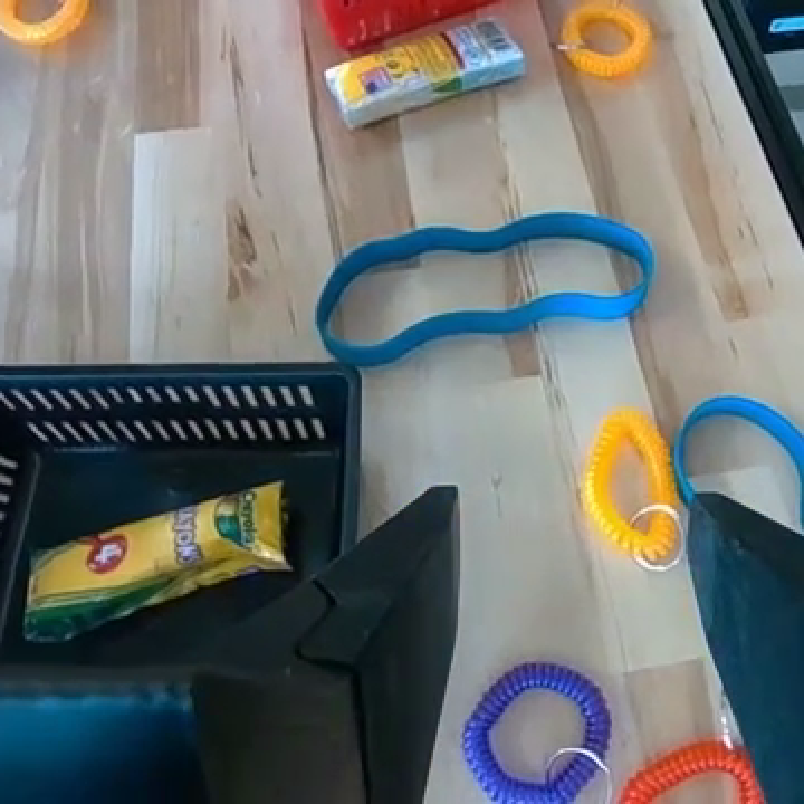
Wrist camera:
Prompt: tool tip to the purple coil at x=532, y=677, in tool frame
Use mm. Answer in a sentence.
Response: Head 2 mm to the left, 128 mm down and 119 mm forward.

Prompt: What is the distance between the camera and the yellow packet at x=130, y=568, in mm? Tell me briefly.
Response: 252 mm from the camera.

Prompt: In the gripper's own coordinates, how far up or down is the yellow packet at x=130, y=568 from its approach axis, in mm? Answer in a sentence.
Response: Moving 84 mm down aligns it.

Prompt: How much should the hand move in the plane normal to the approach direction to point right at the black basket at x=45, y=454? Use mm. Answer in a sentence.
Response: Aligning the claw with the black basket at x=45, y=454 in gripper coordinates takes 199 mm to the left and 62 mm down.

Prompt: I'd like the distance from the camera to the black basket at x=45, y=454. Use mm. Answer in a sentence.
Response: It's about 291 mm away.

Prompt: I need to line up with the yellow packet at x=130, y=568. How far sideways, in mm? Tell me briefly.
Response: 143 mm to the left or so.

